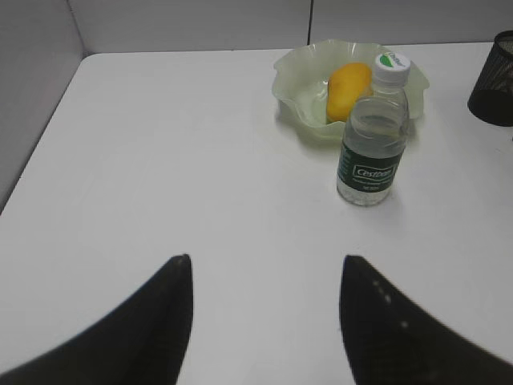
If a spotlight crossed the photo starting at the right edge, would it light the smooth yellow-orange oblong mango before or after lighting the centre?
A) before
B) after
A) before
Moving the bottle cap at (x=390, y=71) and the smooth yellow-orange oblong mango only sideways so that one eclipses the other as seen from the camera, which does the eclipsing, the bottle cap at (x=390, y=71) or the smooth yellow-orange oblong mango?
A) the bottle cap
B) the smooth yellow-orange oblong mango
A) the bottle cap
